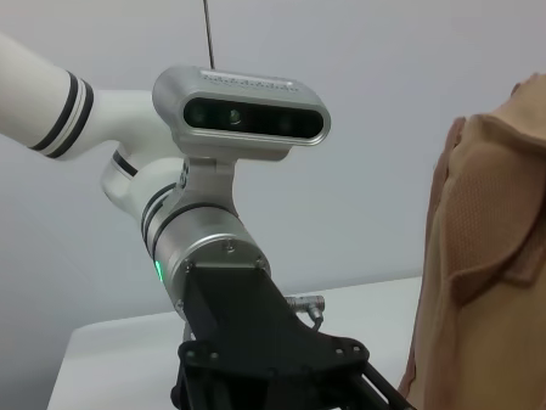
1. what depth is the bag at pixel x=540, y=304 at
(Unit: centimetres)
That's 28.4 cm.
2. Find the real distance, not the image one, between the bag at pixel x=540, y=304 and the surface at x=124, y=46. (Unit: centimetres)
About 59.9 cm, straight-line.
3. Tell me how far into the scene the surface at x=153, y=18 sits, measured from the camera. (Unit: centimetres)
Close to 78.5 cm.
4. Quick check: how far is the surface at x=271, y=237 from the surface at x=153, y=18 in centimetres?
Best guess: 27.1 cm.
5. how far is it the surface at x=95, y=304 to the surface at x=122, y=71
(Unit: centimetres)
Somewhere around 26.0 cm.
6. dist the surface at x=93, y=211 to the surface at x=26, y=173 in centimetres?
My estimate is 8.0 cm.
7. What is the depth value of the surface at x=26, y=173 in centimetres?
Somewhere near 78.7 cm.
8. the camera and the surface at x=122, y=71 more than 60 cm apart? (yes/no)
Yes.
